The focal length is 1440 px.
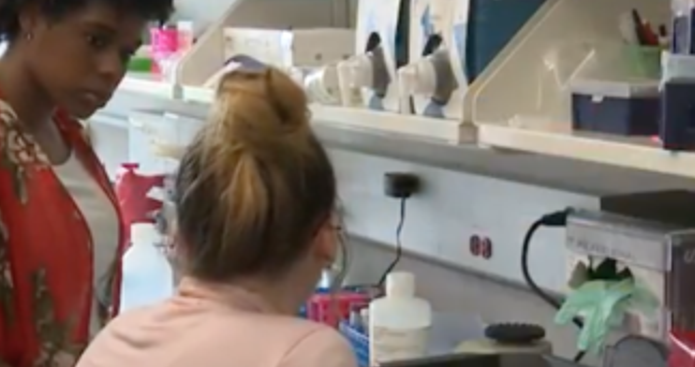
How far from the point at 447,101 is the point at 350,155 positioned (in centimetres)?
80

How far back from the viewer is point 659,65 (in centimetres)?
172

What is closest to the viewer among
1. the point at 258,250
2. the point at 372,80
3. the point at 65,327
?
the point at 258,250

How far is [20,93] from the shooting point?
171 centimetres

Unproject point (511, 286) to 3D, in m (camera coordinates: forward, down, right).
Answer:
(2.28, 0.16, 0.26)

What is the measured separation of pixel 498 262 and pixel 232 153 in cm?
113

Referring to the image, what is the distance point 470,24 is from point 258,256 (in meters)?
0.75

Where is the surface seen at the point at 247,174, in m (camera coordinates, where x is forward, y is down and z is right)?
(1.20, -0.01, -0.08)

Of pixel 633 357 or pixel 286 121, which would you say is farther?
pixel 633 357

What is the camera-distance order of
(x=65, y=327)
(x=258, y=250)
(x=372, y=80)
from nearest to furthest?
1. (x=258, y=250)
2. (x=65, y=327)
3. (x=372, y=80)

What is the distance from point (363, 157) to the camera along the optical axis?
2.66 metres

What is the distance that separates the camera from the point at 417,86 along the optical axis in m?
1.93

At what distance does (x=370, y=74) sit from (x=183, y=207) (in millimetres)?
879

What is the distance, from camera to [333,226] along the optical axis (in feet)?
4.16

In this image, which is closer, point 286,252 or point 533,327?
point 286,252

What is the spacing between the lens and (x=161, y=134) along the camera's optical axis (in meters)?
3.26

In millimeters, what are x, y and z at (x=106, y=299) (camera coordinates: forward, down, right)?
(1852, 149, -311)

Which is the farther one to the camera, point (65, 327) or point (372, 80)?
point (372, 80)

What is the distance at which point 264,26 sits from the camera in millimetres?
2667

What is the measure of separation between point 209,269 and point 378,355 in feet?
3.07

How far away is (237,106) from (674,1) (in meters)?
0.54

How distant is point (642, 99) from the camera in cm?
158

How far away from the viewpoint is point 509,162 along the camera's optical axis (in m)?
2.31
